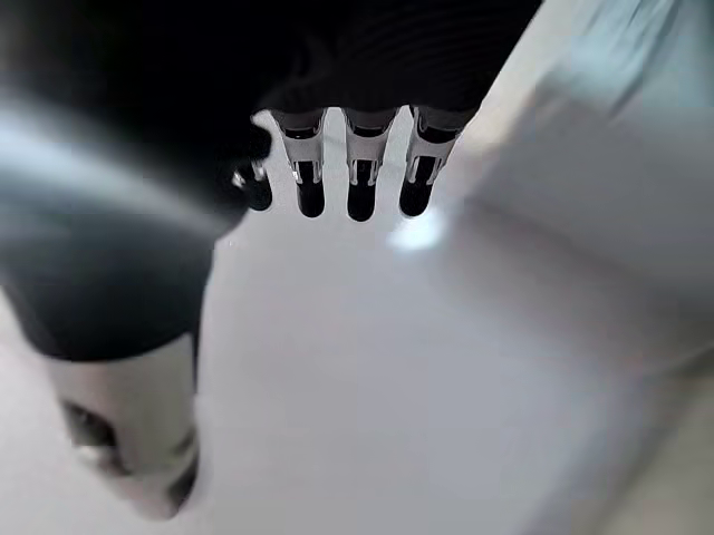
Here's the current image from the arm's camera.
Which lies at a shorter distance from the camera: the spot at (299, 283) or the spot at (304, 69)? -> The spot at (304, 69), I think.
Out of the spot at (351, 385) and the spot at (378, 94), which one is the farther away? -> The spot at (351, 385), I'd say.
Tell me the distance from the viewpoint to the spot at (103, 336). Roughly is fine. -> 0.05 metres.
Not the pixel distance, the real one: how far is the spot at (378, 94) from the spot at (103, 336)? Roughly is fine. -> Just about 0.08 metres.
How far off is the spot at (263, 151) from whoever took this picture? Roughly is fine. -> I'd estimate 0.07 metres.
